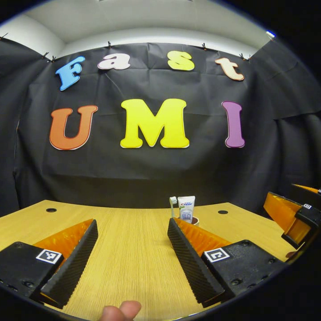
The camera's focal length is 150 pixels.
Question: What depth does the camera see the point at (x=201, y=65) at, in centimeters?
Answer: Approximately 46 cm

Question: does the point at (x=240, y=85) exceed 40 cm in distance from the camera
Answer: Yes

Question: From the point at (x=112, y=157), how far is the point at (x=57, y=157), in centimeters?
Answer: Approximately 24 cm

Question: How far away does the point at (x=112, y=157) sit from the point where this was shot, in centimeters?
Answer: Approximately 49 cm

